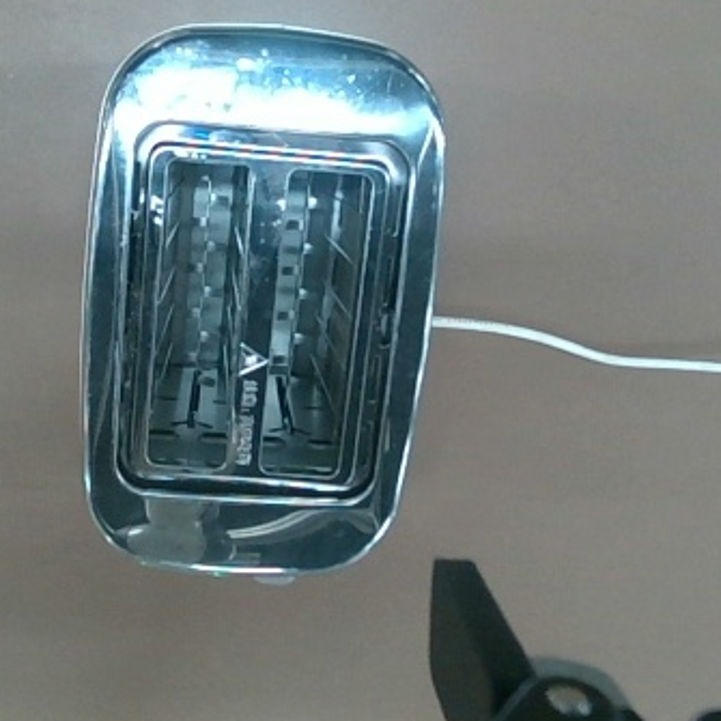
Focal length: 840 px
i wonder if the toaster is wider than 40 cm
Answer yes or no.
no
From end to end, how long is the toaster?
25.1 cm
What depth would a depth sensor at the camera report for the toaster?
37.3 cm
